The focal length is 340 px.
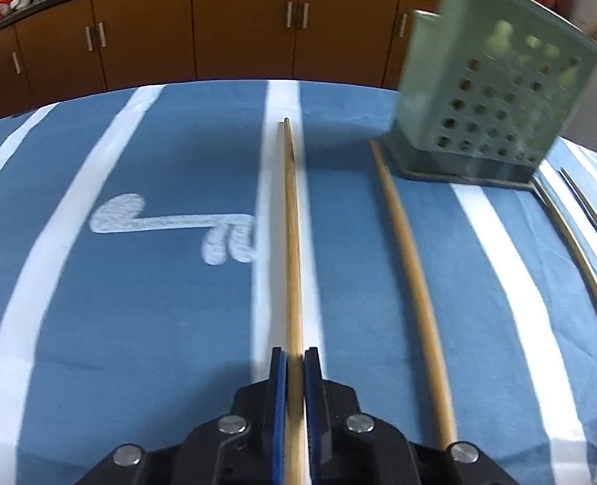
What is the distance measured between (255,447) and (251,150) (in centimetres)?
18.8

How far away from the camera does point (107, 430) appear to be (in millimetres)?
97

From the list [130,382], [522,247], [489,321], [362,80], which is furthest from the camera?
[362,80]

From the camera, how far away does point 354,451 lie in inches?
2.50

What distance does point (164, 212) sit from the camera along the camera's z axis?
0.174 metres

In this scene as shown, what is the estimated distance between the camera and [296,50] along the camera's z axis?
1.131 meters

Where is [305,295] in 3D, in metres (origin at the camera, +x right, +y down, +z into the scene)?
(0.003, 0.023, 0.146)

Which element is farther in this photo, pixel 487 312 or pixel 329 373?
pixel 487 312

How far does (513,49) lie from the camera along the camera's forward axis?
13.8 cm

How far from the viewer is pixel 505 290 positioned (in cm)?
15.7

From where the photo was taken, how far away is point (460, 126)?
184 mm

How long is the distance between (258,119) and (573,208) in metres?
0.280

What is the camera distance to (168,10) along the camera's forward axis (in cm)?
92.1

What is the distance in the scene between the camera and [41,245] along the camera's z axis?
0.152 meters

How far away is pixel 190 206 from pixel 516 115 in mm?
209

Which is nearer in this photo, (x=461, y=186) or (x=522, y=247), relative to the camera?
(x=522, y=247)

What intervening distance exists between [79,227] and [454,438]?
0.212 meters

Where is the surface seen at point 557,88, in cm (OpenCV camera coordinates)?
(16.8, -10.6, 15.6)

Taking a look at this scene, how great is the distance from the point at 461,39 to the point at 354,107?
143 millimetres

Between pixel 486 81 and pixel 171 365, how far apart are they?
0.708ft

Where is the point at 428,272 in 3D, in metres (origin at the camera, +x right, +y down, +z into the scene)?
(0.065, 0.014, 0.160)

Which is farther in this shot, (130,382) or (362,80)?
(362,80)

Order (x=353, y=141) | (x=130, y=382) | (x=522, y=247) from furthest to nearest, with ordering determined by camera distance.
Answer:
(x=353, y=141), (x=522, y=247), (x=130, y=382)
